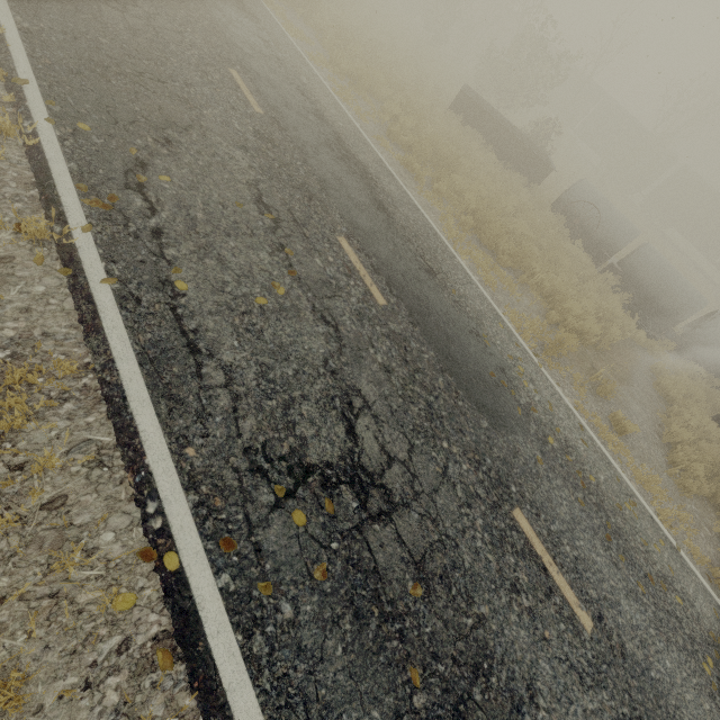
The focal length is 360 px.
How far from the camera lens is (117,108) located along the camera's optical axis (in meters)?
5.26

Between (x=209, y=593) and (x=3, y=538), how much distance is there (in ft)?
4.78

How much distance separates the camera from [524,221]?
42.8 ft

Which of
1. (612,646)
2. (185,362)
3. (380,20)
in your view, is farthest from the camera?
(380,20)

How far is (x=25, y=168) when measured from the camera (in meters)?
4.14

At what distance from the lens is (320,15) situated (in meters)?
15.2

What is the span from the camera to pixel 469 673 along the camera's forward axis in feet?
11.0

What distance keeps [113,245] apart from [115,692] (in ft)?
13.1

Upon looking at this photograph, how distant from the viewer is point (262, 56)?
907 cm

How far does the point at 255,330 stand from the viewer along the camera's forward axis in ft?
14.1

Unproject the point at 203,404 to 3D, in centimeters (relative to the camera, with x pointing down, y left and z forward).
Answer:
(44, 154, 353)

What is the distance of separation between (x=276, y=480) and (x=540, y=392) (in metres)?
5.60

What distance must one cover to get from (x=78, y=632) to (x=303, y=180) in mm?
6743

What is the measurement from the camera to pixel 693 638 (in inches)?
206

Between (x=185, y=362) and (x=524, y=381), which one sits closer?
(x=185, y=362)

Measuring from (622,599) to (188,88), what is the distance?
10.6 meters

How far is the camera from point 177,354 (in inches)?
145

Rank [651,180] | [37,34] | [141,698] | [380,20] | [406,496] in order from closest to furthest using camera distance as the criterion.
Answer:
[141,698], [406,496], [37,34], [380,20], [651,180]

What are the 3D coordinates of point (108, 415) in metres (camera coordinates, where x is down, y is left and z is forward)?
(0.49, 2.23, 3.19)

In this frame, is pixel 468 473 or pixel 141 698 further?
pixel 468 473

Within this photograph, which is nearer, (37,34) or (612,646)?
(612,646)

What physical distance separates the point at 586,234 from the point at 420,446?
16.4 m

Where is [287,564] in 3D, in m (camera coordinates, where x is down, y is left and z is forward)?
(1.77, 0.63, 3.12)
